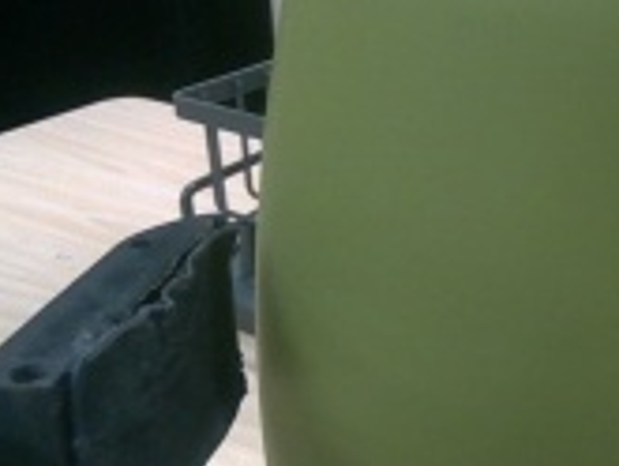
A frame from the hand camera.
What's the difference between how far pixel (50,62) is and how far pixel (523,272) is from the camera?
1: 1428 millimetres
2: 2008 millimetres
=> 1
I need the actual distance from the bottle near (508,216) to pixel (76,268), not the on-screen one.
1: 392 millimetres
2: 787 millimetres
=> 1
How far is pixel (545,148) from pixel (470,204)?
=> 7 millimetres
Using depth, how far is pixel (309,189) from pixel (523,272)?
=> 20 millimetres
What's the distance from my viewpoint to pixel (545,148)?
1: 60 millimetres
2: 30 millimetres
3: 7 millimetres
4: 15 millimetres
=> 1
